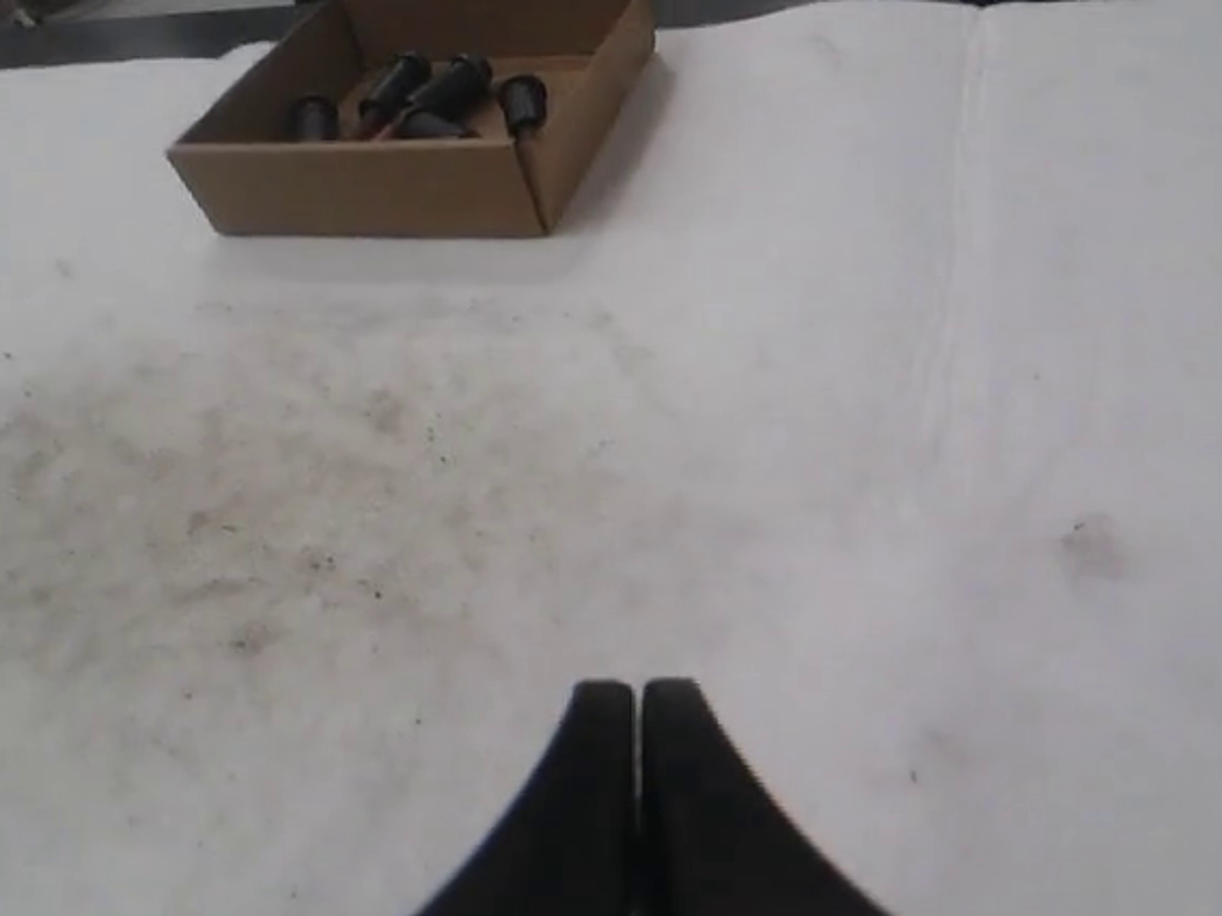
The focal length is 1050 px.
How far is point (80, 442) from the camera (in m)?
0.356
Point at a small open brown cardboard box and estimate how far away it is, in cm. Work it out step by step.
Location: (354, 203)
Edges: (199, 119), (615, 119)
Size in the image = 615 - 199 = 416 px
True size ≈ 17.1 cm
Distance from the camera = focal length × true size / size in the image = 1050 × 17.1 / 416 = 43.2 cm
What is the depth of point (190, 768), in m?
0.258
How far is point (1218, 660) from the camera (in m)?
0.228
